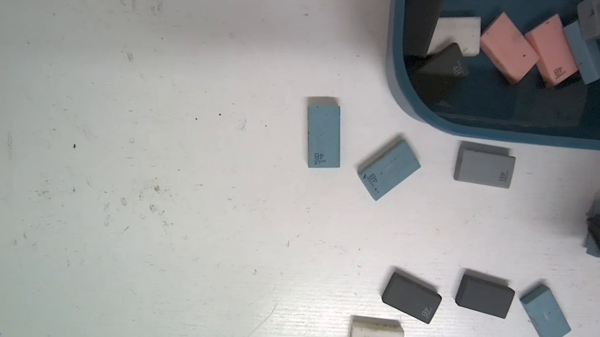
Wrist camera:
If a person looks straight into the lens, is the black eraser at <407, 296> on their right side relative to the pink eraser at <506, 47>? -> yes
Counting sideways only, which of the black eraser at <407, 296> or the pink eraser at <506, 47> sits farther from the right side of the frame? -> the black eraser
